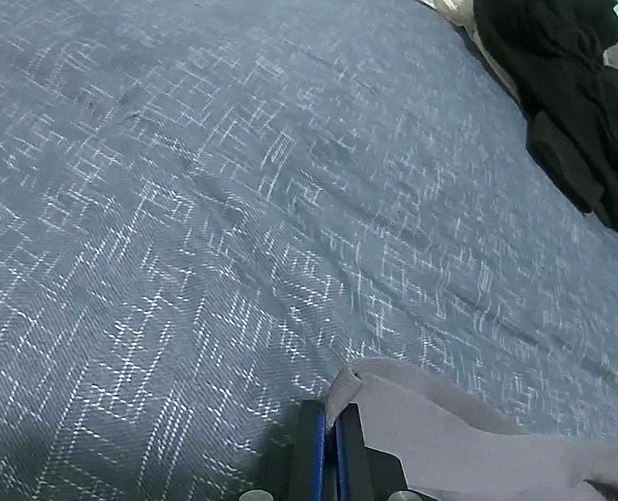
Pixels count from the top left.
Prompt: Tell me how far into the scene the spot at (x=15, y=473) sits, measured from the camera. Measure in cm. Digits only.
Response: 9

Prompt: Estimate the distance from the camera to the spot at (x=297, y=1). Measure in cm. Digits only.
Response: 35

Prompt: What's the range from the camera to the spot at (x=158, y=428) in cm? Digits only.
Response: 13

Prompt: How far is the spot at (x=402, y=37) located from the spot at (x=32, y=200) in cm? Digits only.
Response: 40

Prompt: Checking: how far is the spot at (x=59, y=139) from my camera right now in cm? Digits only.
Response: 16

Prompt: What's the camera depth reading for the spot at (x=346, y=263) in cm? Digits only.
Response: 20

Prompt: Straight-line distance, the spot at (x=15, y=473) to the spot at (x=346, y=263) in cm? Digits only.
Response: 16

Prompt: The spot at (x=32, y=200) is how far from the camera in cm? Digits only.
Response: 14

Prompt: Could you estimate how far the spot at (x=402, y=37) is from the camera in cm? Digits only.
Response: 42

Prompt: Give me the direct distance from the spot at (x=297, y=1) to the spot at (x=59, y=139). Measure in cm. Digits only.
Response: 28

